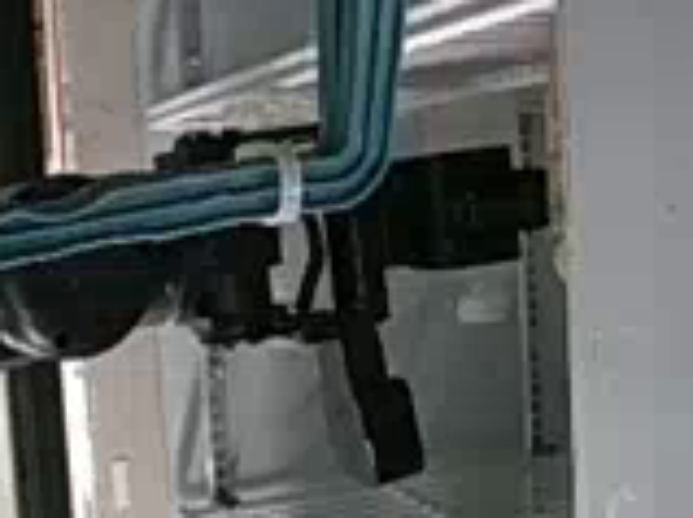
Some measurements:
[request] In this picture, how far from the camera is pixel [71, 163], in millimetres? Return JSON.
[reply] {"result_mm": 619}
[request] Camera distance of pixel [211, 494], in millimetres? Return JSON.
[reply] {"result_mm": 667}
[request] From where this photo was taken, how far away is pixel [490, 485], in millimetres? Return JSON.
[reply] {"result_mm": 737}
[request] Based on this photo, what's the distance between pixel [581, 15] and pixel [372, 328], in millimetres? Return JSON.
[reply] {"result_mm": 261}
